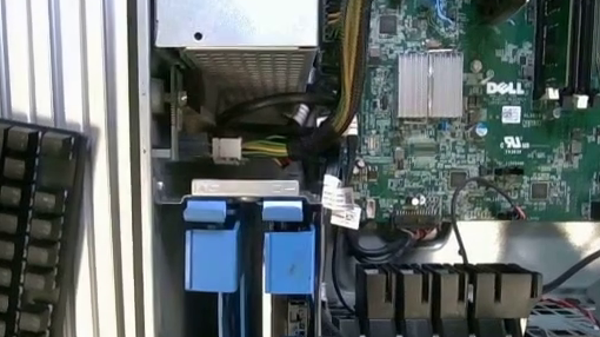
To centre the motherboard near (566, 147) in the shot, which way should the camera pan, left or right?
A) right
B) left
A

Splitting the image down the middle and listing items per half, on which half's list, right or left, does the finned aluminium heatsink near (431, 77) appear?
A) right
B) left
A

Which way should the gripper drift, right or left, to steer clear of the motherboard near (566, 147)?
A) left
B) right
A

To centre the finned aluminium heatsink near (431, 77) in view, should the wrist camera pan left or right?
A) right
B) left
A

